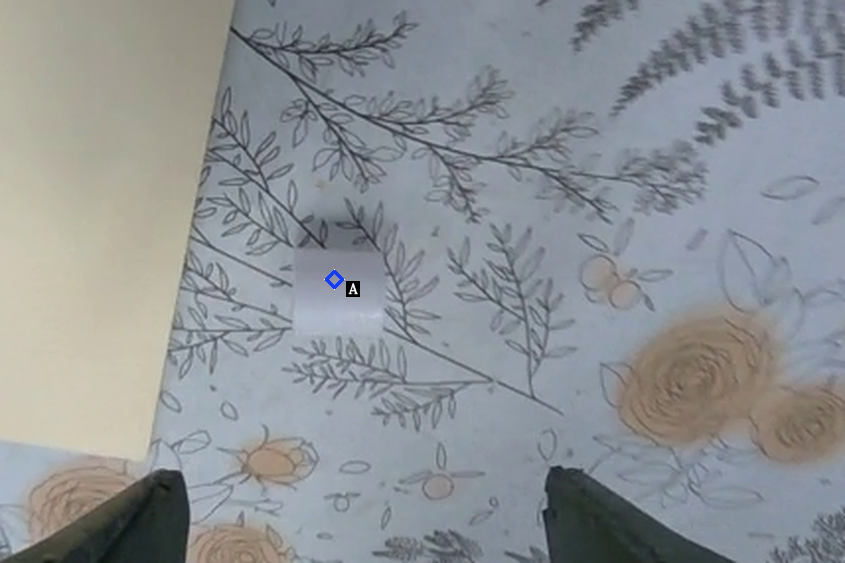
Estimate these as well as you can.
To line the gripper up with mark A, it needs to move 8 millimeters to the left.
